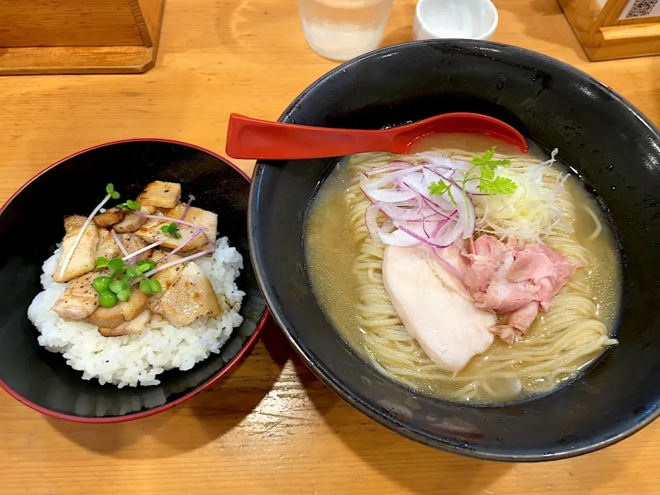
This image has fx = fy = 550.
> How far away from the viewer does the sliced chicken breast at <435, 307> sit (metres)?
0.270 m.
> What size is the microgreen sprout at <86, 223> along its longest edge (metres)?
0.060 m.
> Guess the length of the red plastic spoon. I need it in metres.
0.146 m.
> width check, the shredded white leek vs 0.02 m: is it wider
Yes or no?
Yes.
